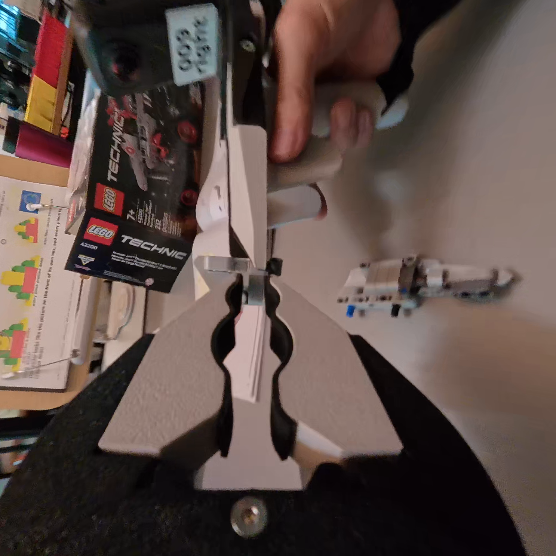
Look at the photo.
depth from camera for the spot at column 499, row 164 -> approximately 7.8 in
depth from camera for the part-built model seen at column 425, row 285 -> approximately 7.7 in
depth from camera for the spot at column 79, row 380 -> approximately 14.8 in
